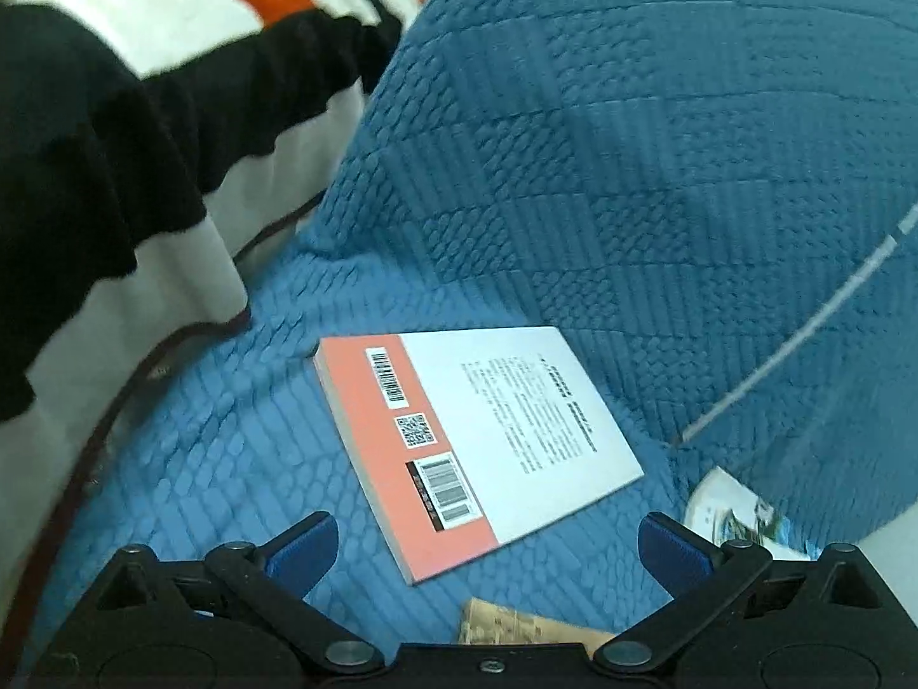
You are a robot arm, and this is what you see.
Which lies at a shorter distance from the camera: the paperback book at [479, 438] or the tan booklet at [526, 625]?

The tan booklet.

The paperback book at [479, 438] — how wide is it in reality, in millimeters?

Around 148mm.

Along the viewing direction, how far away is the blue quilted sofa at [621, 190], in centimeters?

Around 29.7cm.

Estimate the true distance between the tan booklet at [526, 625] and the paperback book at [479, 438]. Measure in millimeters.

Around 118mm.

